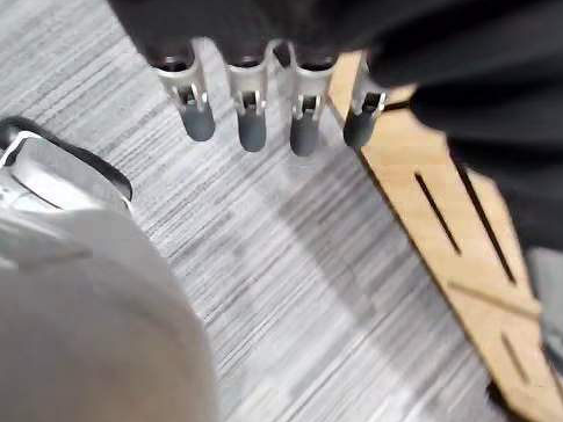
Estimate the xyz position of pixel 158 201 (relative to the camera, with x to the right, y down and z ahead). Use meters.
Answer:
(-0.220, -0.017, 0.633)

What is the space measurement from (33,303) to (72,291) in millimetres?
14

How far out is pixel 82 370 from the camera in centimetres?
7.2

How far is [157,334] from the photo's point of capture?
101mm

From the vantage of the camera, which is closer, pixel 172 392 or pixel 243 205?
pixel 172 392

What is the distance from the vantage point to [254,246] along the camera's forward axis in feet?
2.31

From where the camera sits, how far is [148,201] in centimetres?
62.8

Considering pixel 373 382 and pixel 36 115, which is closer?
pixel 36 115

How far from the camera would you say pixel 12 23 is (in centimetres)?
55.9

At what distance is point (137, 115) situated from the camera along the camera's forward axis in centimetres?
61.3

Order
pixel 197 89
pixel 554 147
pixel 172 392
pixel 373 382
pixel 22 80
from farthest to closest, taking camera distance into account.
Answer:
1. pixel 373 382
2. pixel 22 80
3. pixel 197 89
4. pixel 172 392
5. pixel 554 147

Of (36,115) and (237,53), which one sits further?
(36,115)

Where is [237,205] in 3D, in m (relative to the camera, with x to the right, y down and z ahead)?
(-0.086, -0.010, 0.687)

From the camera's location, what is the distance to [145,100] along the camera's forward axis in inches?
24.32

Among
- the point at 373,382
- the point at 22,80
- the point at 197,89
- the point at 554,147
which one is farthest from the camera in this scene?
the point at 373,382

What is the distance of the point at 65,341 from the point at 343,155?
28.60 inches

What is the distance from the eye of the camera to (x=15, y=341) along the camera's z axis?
0.07m

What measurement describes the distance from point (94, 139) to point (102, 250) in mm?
449

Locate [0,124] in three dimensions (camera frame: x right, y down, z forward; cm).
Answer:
(-42.8, -13.1, 55.2)

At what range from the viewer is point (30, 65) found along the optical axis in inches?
22.29

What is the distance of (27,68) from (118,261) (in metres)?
0.53

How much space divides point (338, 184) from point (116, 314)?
69.1cm

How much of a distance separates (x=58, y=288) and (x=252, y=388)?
0.71m
